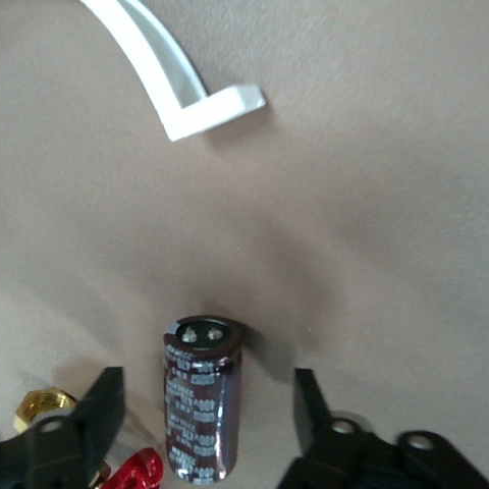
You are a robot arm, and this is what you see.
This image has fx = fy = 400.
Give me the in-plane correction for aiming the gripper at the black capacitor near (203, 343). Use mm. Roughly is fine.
Left by 0 mm, then up by 29 mm.

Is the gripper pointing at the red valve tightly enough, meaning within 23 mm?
No.

